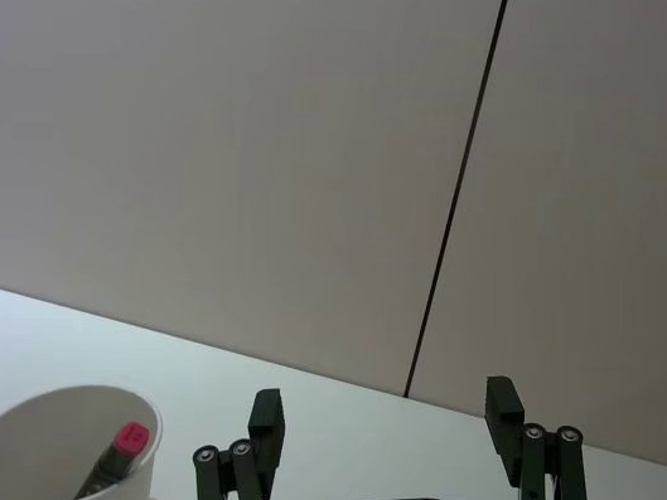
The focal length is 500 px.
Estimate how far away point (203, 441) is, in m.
0.42
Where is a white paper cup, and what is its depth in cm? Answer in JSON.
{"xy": [38, 452], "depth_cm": 28.9}
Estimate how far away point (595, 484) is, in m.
0.46
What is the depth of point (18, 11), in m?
0.43
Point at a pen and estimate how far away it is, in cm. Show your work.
Pixel: (114, 465)
Edge pixels: (101, 456), (127, 473)
Span in pixels = sqrt((127 - 101)^2 + (473 - 456)^2) = 31 px
Physical span ≈ 1.5 cm
Depth = focal length * physical span / span in pixels = 500 * 1.5 / 31 = 24.2 cm
